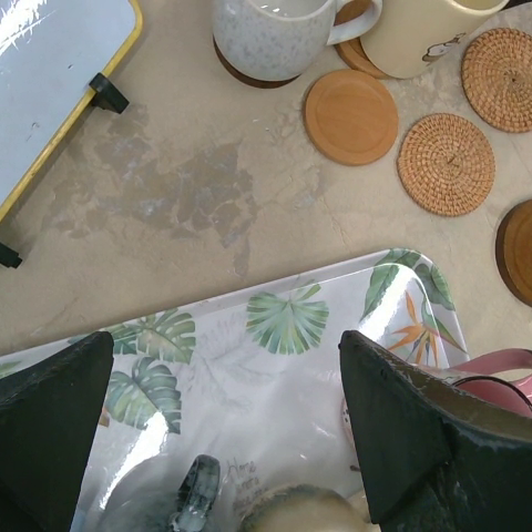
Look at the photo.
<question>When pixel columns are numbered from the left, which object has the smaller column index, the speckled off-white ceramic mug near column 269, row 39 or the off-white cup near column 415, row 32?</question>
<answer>the speckled off-white ceramic mug</answer>
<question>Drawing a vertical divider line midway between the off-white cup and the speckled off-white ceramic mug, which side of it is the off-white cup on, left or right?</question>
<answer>right</answer>
